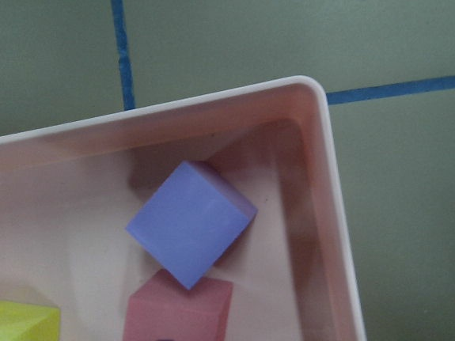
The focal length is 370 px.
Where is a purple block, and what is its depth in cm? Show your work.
Pixel: (195, 214)
Endpoints: (157, 190), (224, 250)
Size in the image = √((224 - 157)² + (250 - 190)²) = 90 px
Physical size ≈ 6.0 cm
Distance from the camera = focal length · physical size / size in the image = 370 · 6.0 / 90 = 24.7 cm
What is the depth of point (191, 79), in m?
0.31
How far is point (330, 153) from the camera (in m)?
0.19
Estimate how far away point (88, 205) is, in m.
0.31
